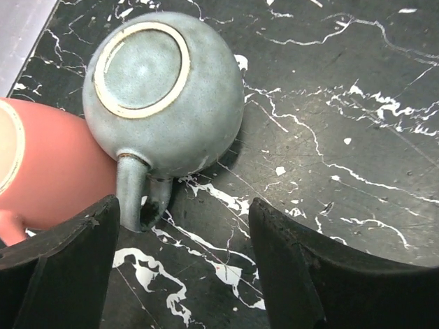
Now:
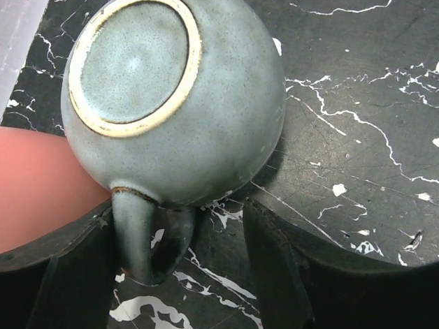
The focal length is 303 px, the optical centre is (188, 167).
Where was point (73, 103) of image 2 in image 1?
[97, 92]
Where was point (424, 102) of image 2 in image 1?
[341, 113]
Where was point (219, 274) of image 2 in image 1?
[189, 230]
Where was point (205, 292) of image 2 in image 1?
[177, 244]
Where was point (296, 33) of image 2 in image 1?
[259, 55]
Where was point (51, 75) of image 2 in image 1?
[58, 66]
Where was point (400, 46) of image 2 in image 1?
[329, 72]
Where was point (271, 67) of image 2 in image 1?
[233, 82]
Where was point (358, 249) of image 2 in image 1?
[290, 213]
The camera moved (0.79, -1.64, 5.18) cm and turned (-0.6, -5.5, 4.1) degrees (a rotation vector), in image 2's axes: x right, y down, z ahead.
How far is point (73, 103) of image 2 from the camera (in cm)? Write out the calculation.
Match in image 1: (97, 92)
Lens distortion: small
With the camera's turn undone = (97, 92) rotated by (0.6, 5.5, -4.1) degrees = (123, 96)
Parallax in x = 123 - 73 = 50 px
Pixels from centre = 123 - 188 = -65 px
Depth = (focal length * move right - pixels from centre * move ahead) / parallax = (303 * 0.79 - (-65) * 5.18) / 50 = (239.37 - (-336.7)) / 50 = 576.07 / 50 = 11.5 cm
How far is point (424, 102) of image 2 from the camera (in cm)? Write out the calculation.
Match in image 1: (341, 113)
Lens distortion: too large to triangulate
Estimated depth: about 14.5 cm
